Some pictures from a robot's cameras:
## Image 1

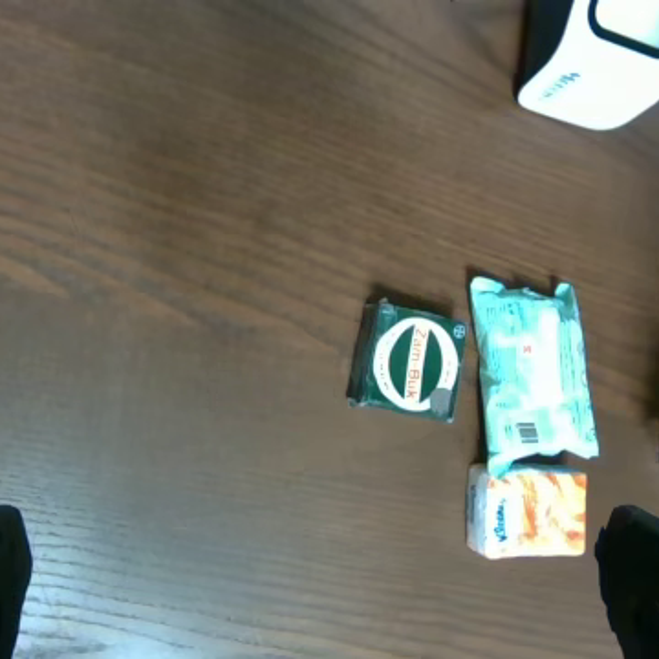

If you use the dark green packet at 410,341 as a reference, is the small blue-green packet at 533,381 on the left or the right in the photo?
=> Right
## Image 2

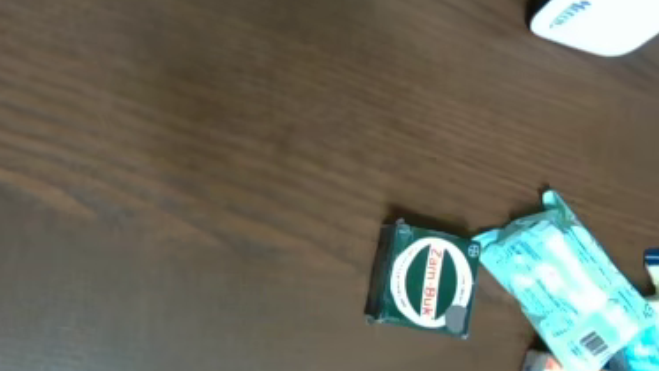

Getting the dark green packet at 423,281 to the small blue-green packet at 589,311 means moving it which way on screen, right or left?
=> Right
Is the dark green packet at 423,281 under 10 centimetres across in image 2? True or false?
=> True
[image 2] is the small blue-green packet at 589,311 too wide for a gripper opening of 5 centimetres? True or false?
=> True
